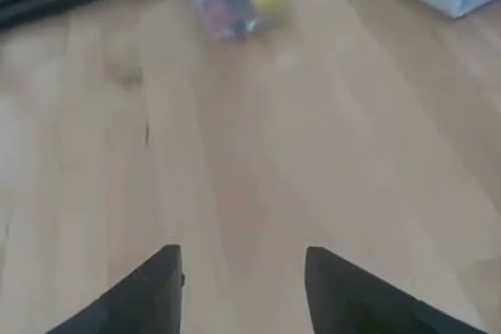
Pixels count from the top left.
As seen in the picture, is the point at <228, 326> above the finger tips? no
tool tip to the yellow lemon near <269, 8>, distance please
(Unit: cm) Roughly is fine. 39 centimetres
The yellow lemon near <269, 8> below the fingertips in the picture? no
